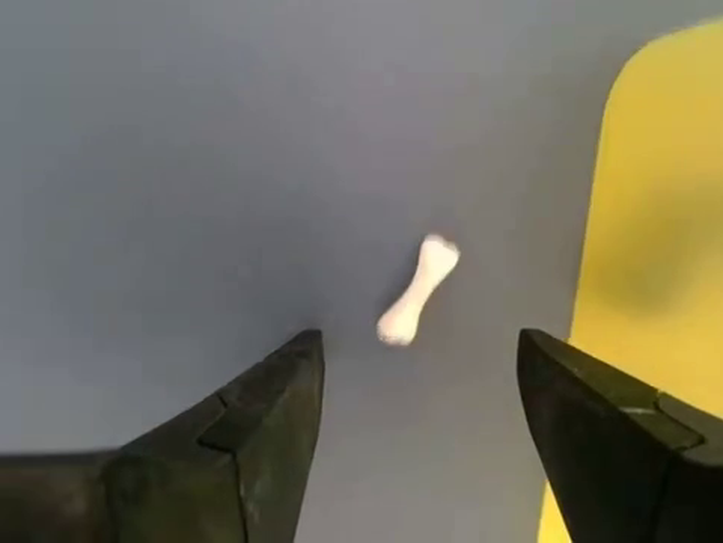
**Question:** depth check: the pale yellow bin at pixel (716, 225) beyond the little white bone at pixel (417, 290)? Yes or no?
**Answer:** no

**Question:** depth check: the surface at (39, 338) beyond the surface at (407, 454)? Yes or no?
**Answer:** no

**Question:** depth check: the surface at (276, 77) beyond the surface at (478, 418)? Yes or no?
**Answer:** no

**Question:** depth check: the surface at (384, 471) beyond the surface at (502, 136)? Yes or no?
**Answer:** yes

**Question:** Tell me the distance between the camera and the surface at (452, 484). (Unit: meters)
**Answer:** 0.137 m

